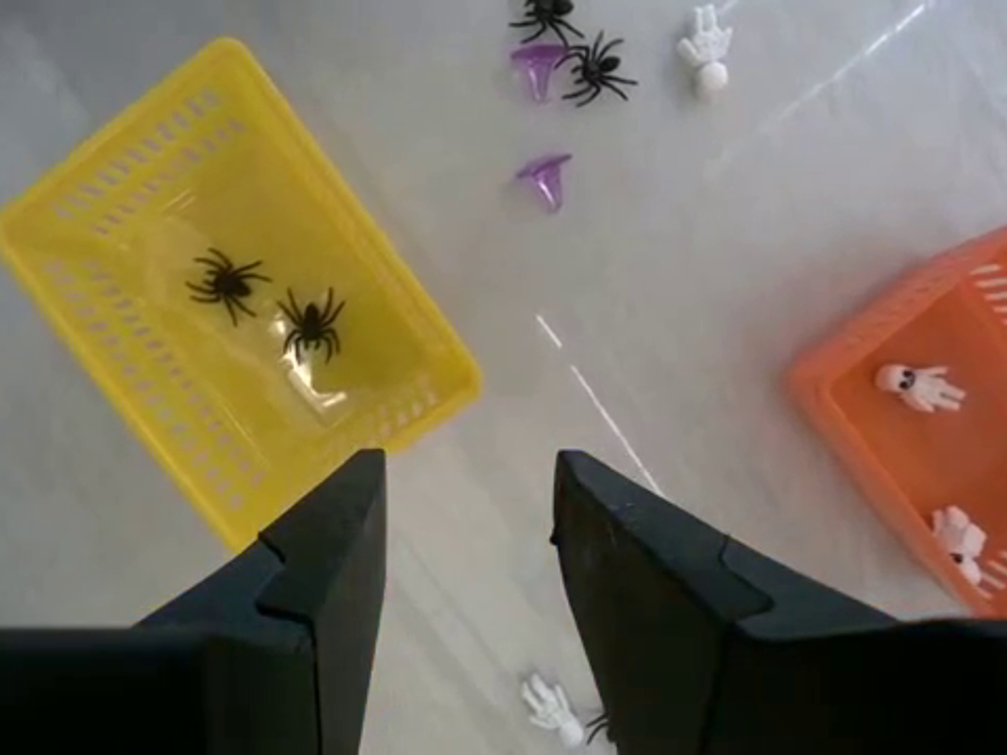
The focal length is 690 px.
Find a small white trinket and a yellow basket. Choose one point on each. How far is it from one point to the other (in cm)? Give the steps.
Small white trinket: at (703, 49), depth ≈ 28.1 cm
Yellow basket: at (204, 175), depth ≈ 28.5 cm
Gap across the image ≈ 21.4 cm
Depth gap = 28.5 - 28.1 = 0.4 cm
Straight-line distance = sqrt(gap across the image^2 + depth gap^2) = sqrt(21.4^2 + 0.4^2) = 21.4 cm
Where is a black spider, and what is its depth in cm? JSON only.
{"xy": [311, 321], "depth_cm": 29.4}
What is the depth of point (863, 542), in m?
0.311
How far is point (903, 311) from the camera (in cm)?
25.1
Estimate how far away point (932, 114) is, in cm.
29.2
